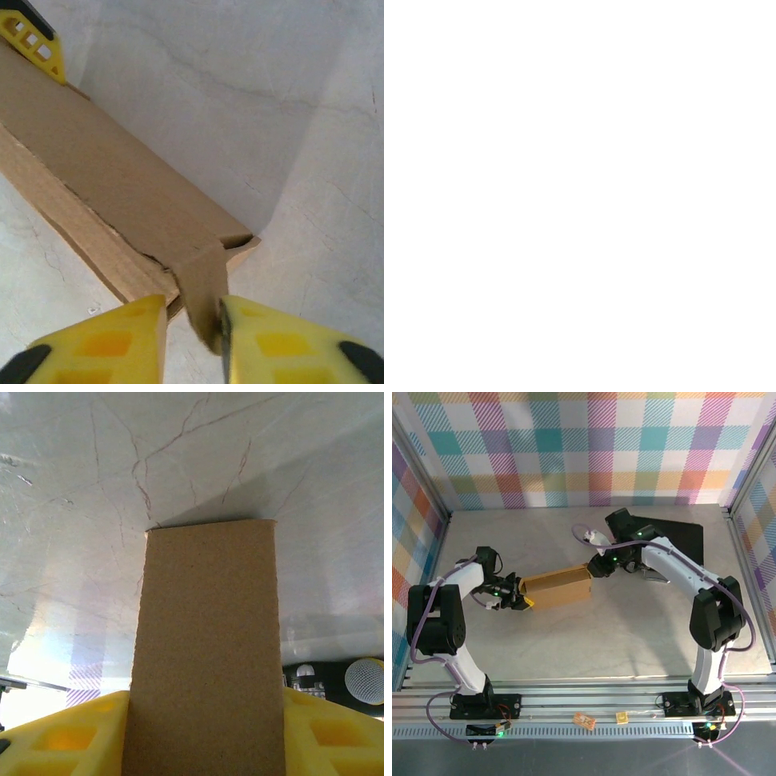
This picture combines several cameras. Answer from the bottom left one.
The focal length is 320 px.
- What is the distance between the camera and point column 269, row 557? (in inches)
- 3.4 in.
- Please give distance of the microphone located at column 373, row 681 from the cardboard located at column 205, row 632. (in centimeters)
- 33.8 cm.
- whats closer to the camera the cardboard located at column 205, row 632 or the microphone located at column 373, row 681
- The cardboard.
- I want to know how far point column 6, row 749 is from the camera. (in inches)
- 2.4 in.
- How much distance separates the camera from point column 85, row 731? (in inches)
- 2.7 in.
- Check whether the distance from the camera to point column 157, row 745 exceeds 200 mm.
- Nope.
